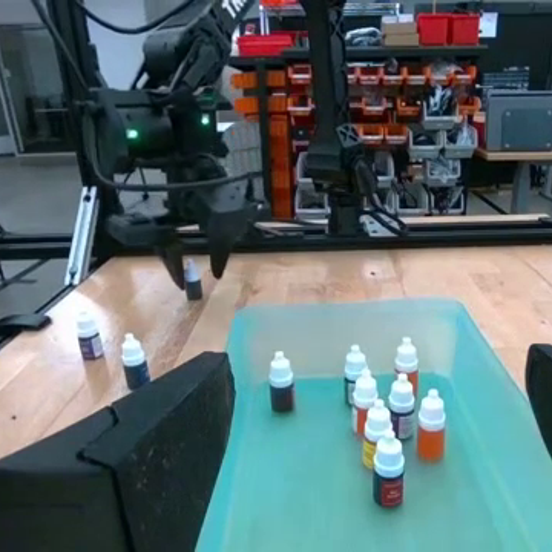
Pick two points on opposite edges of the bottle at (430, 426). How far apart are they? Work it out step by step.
Actual size ≈ 4.9 cm
Opposite edges: (429, 461), (433, 389)
Size in the image = √((433 - 429)² + (461 - 389)²) = 72 px
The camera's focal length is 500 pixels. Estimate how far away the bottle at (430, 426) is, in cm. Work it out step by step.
Distance = focal length · actual size / size in the image = 500 · 4.9 / 72 = 34.0 cm
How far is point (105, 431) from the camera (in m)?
0.066
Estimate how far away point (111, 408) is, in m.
0.073
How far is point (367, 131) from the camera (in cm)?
220.1
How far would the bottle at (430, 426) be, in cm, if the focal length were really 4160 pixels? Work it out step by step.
Distance = focal length · actual size / size in the image = 4160 · 4.9 / 72 = 283.1 cm
